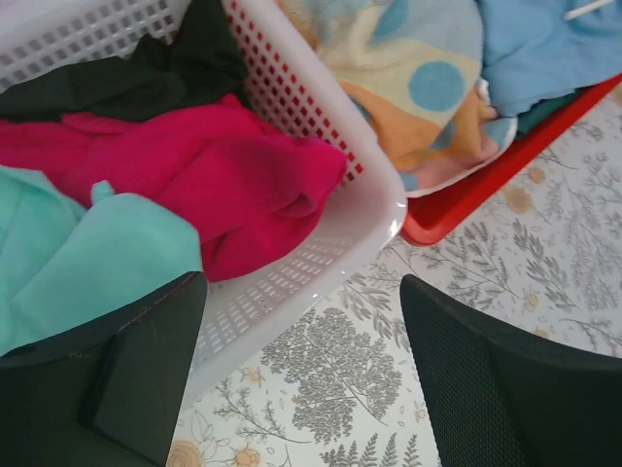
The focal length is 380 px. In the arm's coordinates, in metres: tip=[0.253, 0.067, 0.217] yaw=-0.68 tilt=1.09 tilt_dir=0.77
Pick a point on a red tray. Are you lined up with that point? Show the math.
Red tray: at (434, 214)
Spot straight below the gripper: (263, 296)
Gap right in the image ≈ 0.136 m
Gap up in the image ≈ 0.067 m
Image right, in the arm's axes = (cos(yaw), sin(yaw)) = (cos(-0.68), sin(-0.68)) = (0.778, -0.629)
Image up, in the arm's axes = (-sin(yaw), cos(yaw)) = (0.629, 0.778)
Move = gap right · image right + gap up · image up = 0.136 · (0.778, -0.629) + 0.067 · (0.629, 0.778) = (0.148, -0.033) m
Target = tip + move = (0.253, 0.067) + (0.148, -0.033) = (0.401, 0.034) m
Length of the move = √(0.148² + (-0.033)²) = 0.152 m
Lined up (within 0.02 m)? 0.152 ≥ 0.02, so no
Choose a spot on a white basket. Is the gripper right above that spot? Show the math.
White basket: at (46, 34)
Spot straight below the gripper: (263, 296)
Gap right in the image ≈ -0.153 m
Gap up in the image ≈ 0.171 m
Image right, in the arm's axes = (cos(yaw), sin(yaw)) = (cos(-0.68), sin(-0.68)) = (0.778, -0.629)
Image up, in the arm's axes = (-sin(yaw), cos(yaw)) = (0.629, 0.778)
Move = gap right · image right + gap up · image up = -0.153 · (0.778, -0.629) + 0.171 · (0.629, 0.778) = (-0.011, 0.229) m
Target = tip + move = (0.253, 0.067) + (-0.011, 0.229) = (0.242, 0.296) m
Length of the move = √((-0.011)² + 0.229²) = 0.229 m
Lined up (within 0.02 m)? 0.229 ≥ 0.02, so no
